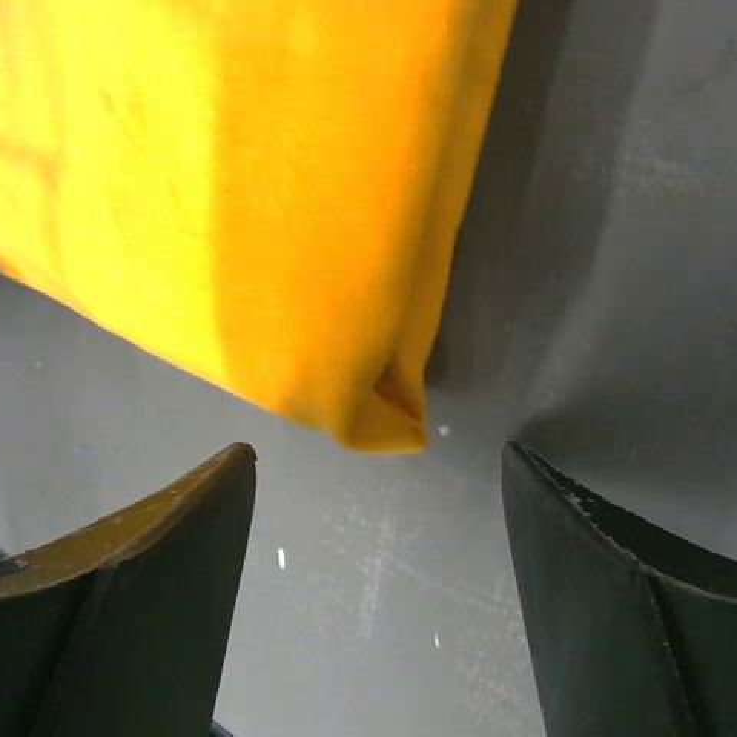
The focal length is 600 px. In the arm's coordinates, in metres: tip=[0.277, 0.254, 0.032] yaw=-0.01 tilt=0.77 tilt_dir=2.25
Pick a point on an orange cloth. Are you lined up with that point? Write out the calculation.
Orange cloth: at (231, 177)
Where the gripper would land, going straight down: (415, 430)
Gap right in the picture ≈ -0.017 m
Gap up in the picture ≈ 0.065 m
Picture right, in the arm's axes = (cos(yaw), sin(yaw)) = (cos(-0.01), sin(-0.01)) = (1.000, -0.010)
Picture up, in the arm's axes = (-sin(yaw), cos(yaw)) = (0.010, 1.000)
Move = gap right × picture right + gap up × picture up = -0.017 × (1.000, -0.010) + 0.065 × (0.010, 1.000) = (-0.016, 0.065) m
Target = tip + move = (0.277, 0.254) + (-0.016, 0.065) = (0.261, 0.319) m
Distance to move = √((-0.016)² + 0.065²) = 0.067 m
Lined up (within 0.02 m)? 0.067 ≥ 0.02, so no
